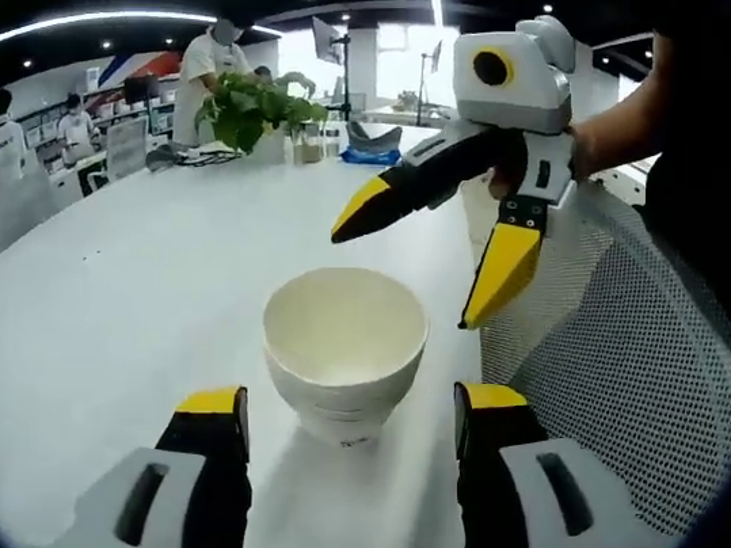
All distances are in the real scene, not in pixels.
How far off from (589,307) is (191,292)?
1.387 ft

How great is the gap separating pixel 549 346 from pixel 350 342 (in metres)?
0.22

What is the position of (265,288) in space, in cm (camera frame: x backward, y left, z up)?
(-31.5, 11.4, -1.7)

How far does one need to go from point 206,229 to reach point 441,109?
3.38 metres

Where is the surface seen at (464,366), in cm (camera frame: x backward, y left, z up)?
(-23.5, -8.8, -8.3)

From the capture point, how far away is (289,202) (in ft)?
1.72

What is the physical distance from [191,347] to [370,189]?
21.7 cm

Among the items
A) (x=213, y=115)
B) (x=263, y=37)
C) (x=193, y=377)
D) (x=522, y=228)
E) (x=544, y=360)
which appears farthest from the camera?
(x=263, y=37)

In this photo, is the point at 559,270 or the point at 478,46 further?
the point at 559,270

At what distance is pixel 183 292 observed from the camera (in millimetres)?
295

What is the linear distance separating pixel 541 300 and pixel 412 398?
0.18m

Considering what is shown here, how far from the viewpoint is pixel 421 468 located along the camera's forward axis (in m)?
0.16

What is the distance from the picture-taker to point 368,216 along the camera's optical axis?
0.561ft

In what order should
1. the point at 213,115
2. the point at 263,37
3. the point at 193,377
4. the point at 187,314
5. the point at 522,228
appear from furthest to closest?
the point at 263,37
the point at 213,115
the point at 187,314
the point at 193,377
the point at 522,228

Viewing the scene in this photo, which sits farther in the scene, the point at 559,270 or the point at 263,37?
the point at 263,37

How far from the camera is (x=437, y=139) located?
0.18m

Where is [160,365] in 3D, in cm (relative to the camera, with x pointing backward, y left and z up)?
(-20.8, 18.7, -9.0)

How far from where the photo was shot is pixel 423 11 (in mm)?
3454

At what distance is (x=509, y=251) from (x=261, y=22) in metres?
6.38

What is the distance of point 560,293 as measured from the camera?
253mm

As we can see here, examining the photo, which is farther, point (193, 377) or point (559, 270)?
point (559, 270)

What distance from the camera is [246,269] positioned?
34.1cm

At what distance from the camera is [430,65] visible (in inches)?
101.96
